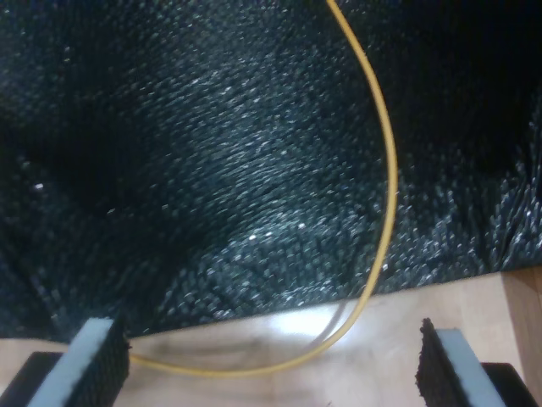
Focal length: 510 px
Looking through the camera, the point at (x=492, y=103) is about 439 millimeters away.
Going straight from the point at (x=198, y=351) to the point at (x=497, y=326) covers 253 millimeters.
In this image, the depth of the point at (x=465, y=196) is roughly 422 millimeters.
The distance from the point at (x=284, y=227) to the point at (x=276, y=163) is 55 millimeters.
From the viewpoint of this photo, the point at (x=276, y=163) is 431 millimeters away.
In camera coordinates, the point at (x=21, y=86) has a depth of 447 millimeters.
In this image, the depth of the point at (x=497, y=326) is roughly 440 millimeters.
The vector from the point at (x=465, y=196) to the point at (x=492, y=103) has a length of 85 millimeters.
